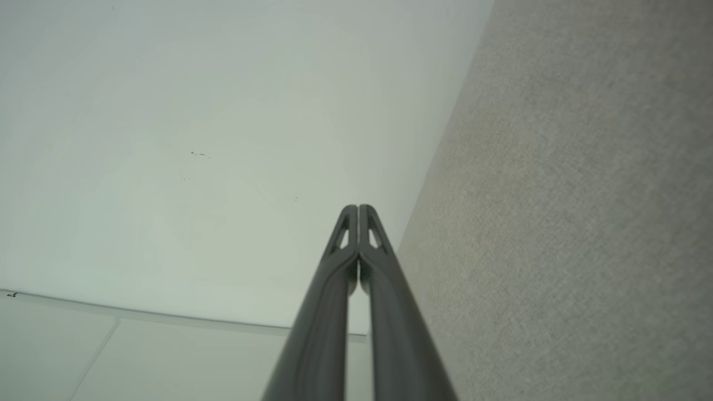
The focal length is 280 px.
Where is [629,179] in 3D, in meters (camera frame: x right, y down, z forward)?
(0.136, -0.009, 0.129)

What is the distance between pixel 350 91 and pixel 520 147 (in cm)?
43.6

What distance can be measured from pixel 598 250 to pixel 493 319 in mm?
98

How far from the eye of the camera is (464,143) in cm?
29.6

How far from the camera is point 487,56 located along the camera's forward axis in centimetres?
27.8

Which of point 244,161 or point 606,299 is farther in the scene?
point 244,161

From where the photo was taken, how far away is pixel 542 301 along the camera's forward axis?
16.8 centimetres

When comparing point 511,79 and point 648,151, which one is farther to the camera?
point 511,79

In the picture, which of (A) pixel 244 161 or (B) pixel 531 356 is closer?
(B) pixel 531 356

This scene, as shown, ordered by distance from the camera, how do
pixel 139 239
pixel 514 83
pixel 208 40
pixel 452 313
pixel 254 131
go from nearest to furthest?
pixel 514 83 → pixel 452 313 → pixel 208 40 → pixel 254 131 → pixel 139 239

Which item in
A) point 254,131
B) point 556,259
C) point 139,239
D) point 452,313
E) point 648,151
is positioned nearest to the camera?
point 648,151

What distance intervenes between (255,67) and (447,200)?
1.534ft

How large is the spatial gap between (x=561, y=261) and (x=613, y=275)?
0.095ft

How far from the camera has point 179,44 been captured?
0.522 meters

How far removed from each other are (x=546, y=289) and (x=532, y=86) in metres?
0.147

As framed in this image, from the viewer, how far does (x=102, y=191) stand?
27.64 inches

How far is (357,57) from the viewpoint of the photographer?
54.0 cm

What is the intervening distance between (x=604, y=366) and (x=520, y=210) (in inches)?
3.97

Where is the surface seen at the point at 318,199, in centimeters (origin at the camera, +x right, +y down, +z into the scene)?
(-9.7, 0.3, 72.6)

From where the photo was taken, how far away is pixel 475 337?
225mm

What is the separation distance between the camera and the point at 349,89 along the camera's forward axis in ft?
1.882

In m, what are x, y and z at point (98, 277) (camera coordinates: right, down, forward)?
(-0.868, 0.271, 0.888)

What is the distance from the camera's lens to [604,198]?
140 mm
